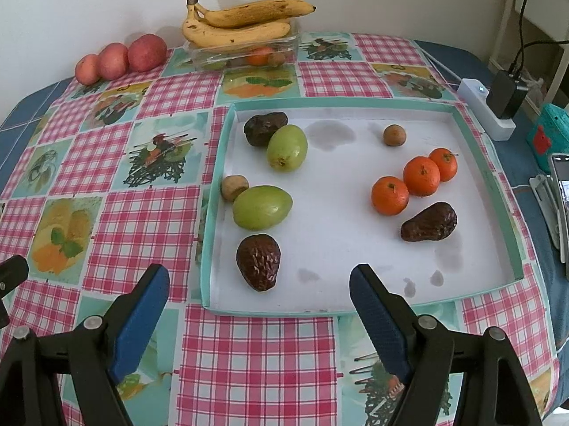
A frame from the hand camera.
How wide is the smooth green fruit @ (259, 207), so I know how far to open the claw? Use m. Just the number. 0.049
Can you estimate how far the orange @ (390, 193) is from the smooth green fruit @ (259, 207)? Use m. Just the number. 0.114
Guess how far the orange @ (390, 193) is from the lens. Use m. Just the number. 0.217
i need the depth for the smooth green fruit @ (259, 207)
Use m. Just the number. 0.221
